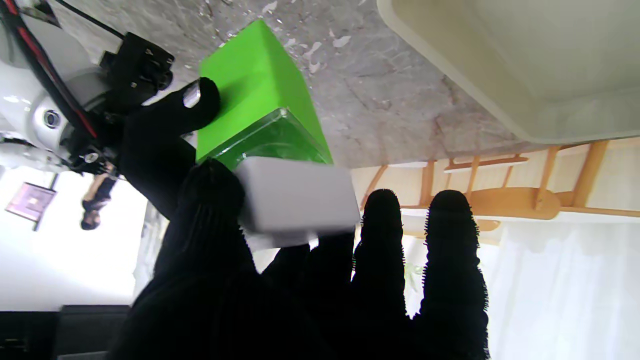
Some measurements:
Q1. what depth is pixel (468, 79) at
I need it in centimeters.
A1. Approximately 25.6 centimeters

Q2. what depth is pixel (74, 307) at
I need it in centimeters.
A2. Approximately 315.0 centimeters

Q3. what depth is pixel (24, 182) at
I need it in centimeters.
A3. Approximately 211.9 centimeters

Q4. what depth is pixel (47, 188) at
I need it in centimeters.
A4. Approximately 220.2 centimeters

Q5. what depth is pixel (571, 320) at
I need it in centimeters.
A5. Approximately 30.5 centimeters

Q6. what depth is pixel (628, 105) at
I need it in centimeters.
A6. Approximately 28.0 centimeters

